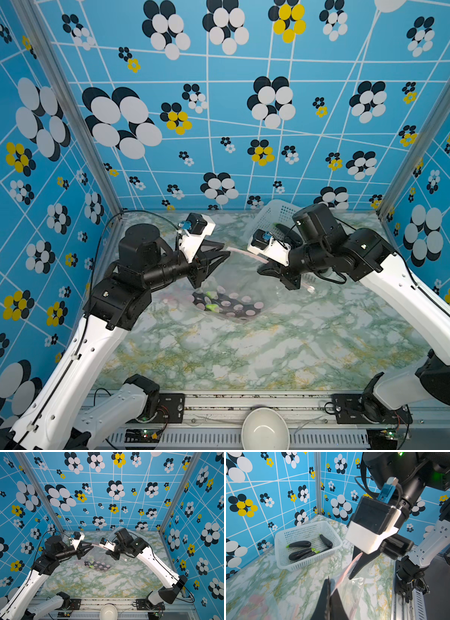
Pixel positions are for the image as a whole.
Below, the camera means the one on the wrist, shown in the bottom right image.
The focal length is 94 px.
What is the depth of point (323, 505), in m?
0.98
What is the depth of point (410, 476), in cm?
13.6
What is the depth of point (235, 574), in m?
0.49
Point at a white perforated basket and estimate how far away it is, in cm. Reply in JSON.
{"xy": [307, 527], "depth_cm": 66.1}
